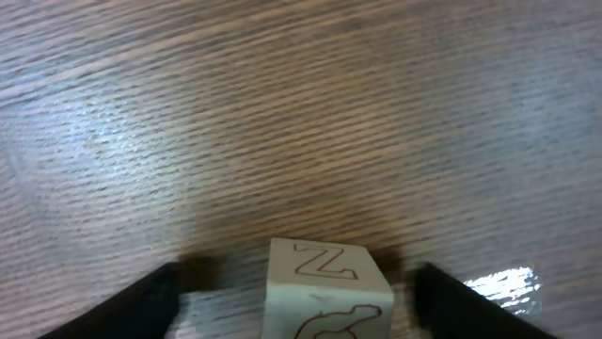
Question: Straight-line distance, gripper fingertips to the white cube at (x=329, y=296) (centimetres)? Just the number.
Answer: 2.3

